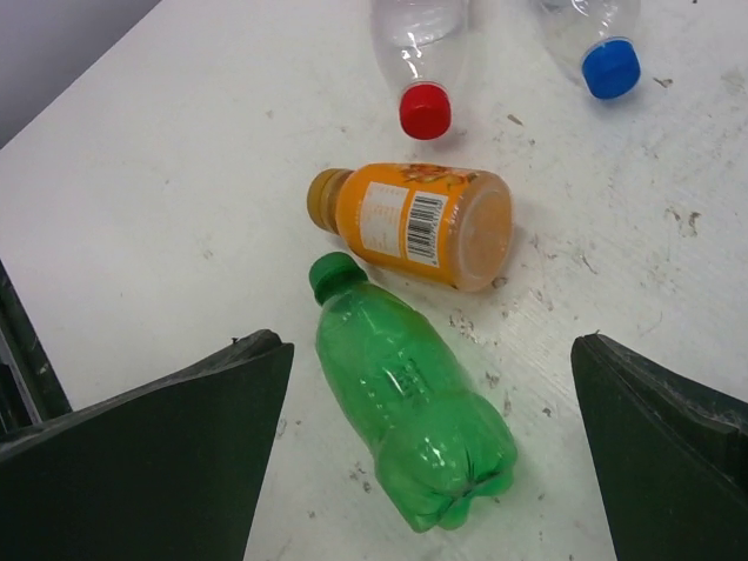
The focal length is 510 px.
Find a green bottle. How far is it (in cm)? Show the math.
Location: (431, 428)
Edge pixels: (350, 422), (447, 348)
Size in the image = √((447 - 350)² + (422 - 348)²) = 122 px
Actual size ≈ 5.6 cm
Depth = focal length · actual size / size in the image = 510 · 5.6 / 122 = 23.4 cm
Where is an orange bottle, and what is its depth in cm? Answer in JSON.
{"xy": [420, 216], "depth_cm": 24.5}
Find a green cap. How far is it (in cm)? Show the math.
Location: (334, 271)
Edge pixels: (310, 285), (355, 262)
Size in the image = √((355 - 310)² + (285 - 262)²) = 51 px
Actual size ≈ 2.8 cm
Depth = focal length · actual size / size in the image = 510 · 2.8 / 51 = 28.0 cm
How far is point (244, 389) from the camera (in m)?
0.116
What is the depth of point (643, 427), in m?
0.102
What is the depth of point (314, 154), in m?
0.368
